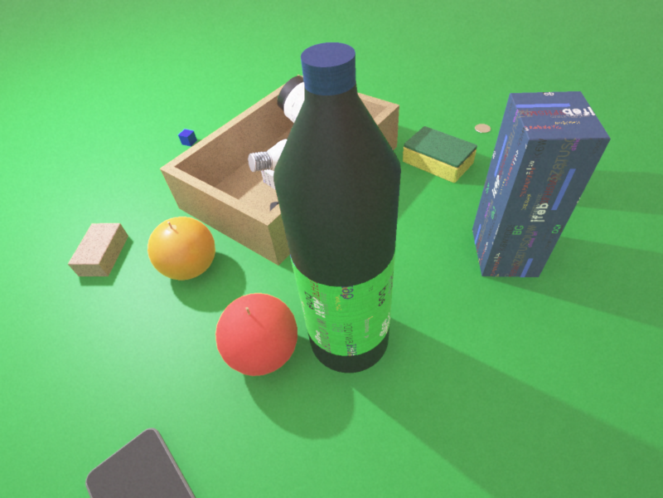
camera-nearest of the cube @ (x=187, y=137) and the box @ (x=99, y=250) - The box
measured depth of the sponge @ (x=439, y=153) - 60.4 cm
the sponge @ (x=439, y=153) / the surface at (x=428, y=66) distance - 34.5 cm
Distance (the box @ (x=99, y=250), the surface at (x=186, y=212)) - 12.8 cm
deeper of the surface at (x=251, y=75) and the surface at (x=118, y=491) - The surface at (x=251, y=75)
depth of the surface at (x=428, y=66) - 85.1 cm
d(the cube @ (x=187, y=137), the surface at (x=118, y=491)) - 53.6 cm
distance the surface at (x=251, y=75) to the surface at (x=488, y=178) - 61.4 cm
